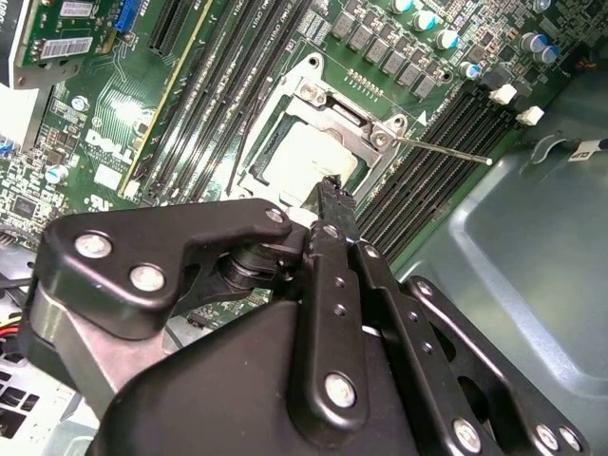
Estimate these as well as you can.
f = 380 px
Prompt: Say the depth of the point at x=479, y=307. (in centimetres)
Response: Around 18.0 centimetres.

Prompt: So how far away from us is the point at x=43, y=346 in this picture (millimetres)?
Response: Around 73 millimetres.

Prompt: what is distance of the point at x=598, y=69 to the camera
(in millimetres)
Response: Around 185 millimetres.

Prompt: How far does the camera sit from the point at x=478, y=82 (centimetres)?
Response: Around 18.5 centimetres.

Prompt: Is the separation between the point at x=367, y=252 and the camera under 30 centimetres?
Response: Yes.

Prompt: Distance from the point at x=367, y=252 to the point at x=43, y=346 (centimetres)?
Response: Around 9.3 centimetres.

